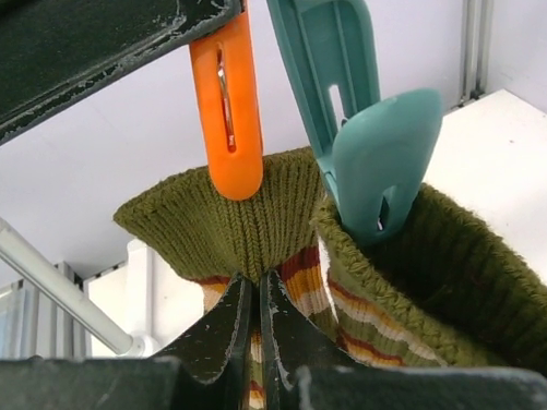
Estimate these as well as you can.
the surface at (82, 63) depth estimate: 9.6 centimeters
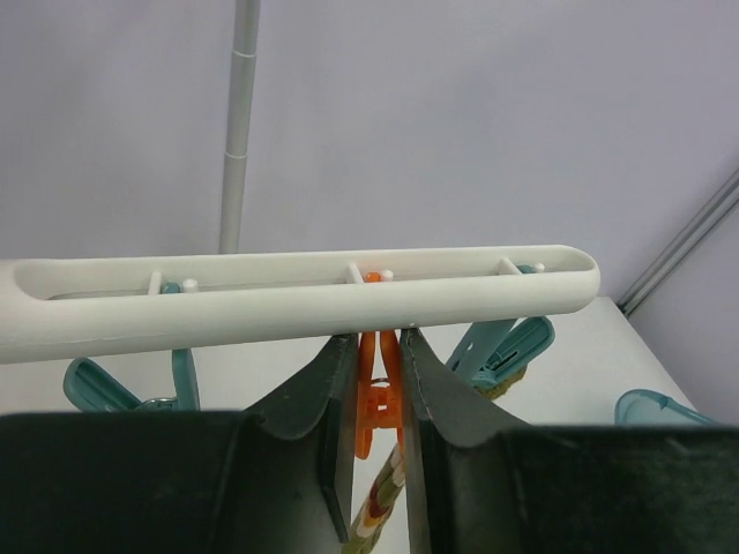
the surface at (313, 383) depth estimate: 9.4 centimeters
